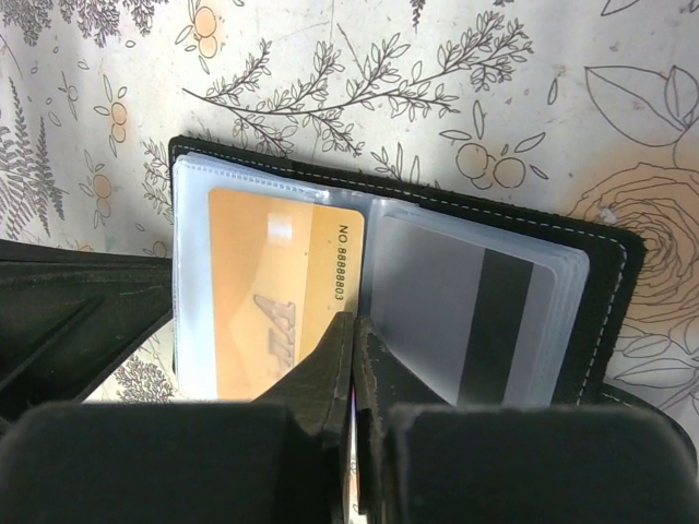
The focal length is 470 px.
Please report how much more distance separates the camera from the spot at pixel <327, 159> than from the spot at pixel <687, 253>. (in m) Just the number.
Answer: 0.043
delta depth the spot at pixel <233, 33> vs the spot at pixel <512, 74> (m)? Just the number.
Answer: 0.040
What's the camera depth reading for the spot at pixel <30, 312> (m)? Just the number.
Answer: 0.162
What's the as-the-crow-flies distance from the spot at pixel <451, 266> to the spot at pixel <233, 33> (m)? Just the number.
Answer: 0.106
